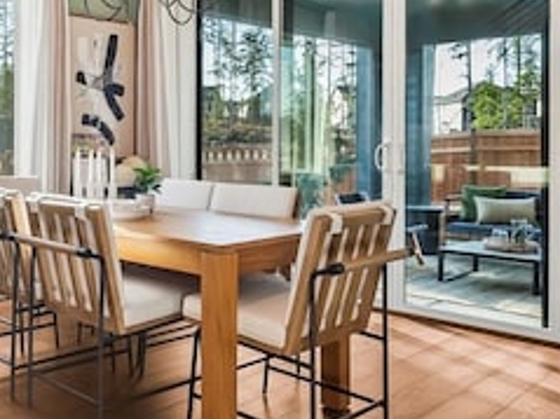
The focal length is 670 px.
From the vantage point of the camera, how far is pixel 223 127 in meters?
5.56

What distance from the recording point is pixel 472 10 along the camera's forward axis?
170 inches

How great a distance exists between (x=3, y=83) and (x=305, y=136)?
2305mm

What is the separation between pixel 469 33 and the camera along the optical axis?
4.34 metres

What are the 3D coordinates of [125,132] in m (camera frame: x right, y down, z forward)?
(-1.31, -0.65, 5.47)

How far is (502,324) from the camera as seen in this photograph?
14.3 ft

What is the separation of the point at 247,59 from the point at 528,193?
2.26 meters

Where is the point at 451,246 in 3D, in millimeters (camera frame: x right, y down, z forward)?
(1001, 207, 4556)

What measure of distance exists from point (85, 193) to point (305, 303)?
1345 mm

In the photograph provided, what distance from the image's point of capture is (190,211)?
344 cm

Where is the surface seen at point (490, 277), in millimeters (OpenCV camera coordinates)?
(1194, 378, 4457)

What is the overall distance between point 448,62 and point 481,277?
1.33 metres

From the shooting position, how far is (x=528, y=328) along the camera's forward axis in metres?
4.27

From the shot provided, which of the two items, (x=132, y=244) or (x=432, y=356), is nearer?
(x=132, y=244)

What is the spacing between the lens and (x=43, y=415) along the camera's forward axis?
2.67 meters

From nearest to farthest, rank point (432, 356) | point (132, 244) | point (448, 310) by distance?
point (132, 244) → point (432, 356) → point (448, 310)

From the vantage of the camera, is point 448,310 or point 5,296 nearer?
point 5,296

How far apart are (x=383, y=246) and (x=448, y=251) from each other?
2015 mm

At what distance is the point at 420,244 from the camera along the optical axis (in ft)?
15.2

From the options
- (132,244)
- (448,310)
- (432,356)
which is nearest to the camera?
(132,244)

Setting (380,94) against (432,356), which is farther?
(380,94)

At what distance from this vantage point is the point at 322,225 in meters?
2.29

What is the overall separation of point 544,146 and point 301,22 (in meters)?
1.87
